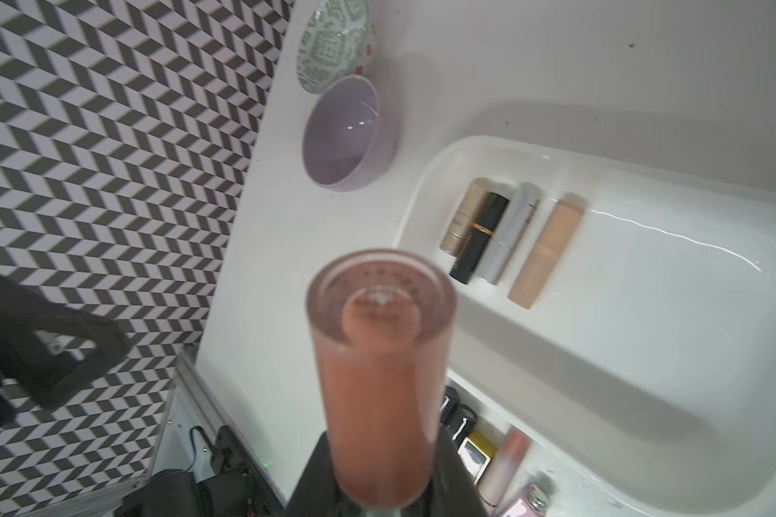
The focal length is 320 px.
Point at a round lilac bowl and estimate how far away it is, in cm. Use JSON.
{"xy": [348, 140], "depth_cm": 40.2}
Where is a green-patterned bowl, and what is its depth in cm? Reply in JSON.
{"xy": [336, 44], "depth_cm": 41.9}
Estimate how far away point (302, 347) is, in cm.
42.2
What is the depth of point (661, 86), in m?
0.23
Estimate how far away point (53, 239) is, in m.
0.46
